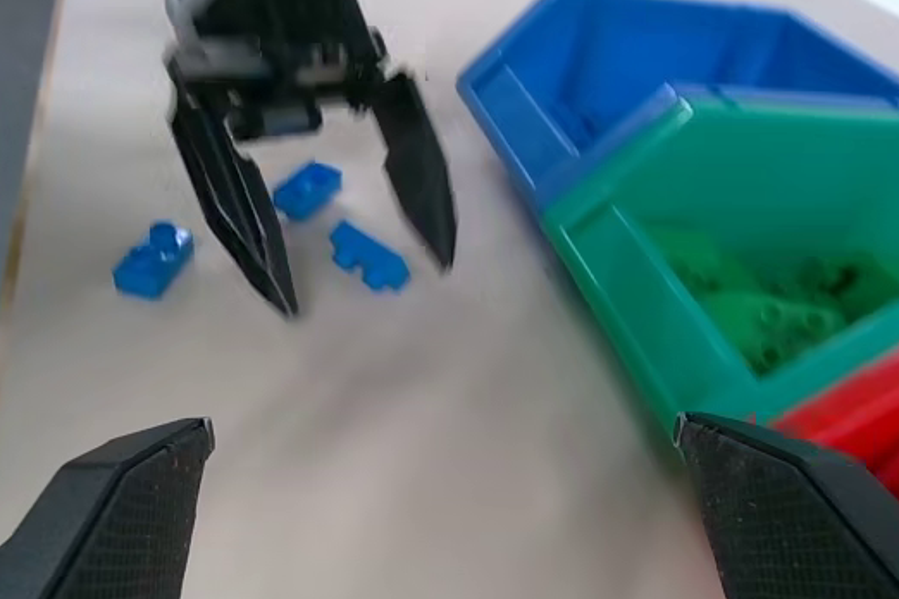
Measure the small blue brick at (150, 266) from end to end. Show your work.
True size: about 3.0 cm
Edges: (129, 293), (180, 228)
Size in pixels = sqrt((180 - 129)^2 + (293 - 228)^2) = 83 px
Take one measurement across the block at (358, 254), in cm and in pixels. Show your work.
True size: about 3.4 cm
Edges: (331, 236), (404, 285)
Size in pixels = sqrt((404 - 331)^2 + (285 - 236)^2) = 88 px
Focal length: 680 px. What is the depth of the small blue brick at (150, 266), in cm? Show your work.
Depth = focal length * true size / size in pixels = 680 * 3.0 / 83 = 24.6 cm
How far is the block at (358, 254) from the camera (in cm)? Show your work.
Depth = focal length * true size / size in pixels = 680 * 3.4 / 88 = 26.3 cm
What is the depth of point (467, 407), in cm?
22.7
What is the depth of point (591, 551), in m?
0.20
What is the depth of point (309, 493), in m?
0.20
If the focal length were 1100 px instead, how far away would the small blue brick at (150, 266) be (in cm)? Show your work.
Depth = focal length * true size / size in pixels = 1100 * 3.0 / 83 = 39.8 cm
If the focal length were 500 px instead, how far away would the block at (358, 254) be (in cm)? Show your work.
Depth = focal length * true size / size in pixels = 500 * 3.4 / 88 = 19.3 cm
